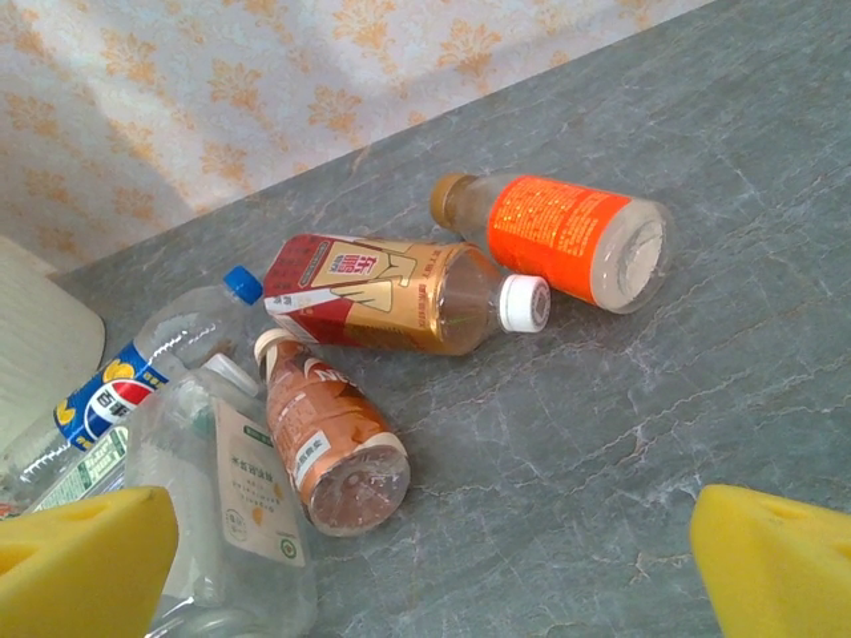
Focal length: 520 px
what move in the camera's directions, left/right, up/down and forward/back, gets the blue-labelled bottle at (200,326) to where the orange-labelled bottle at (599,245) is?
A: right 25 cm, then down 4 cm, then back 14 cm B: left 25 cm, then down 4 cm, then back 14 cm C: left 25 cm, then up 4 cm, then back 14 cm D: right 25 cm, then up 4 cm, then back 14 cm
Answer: D: right 25 cm, then up 4 cm, then back 14 cm
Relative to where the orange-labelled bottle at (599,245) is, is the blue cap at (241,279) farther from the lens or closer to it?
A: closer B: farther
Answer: B: farther
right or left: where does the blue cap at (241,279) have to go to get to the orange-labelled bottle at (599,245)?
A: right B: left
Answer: A: right
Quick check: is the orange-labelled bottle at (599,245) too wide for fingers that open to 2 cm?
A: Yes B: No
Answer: A: Yes
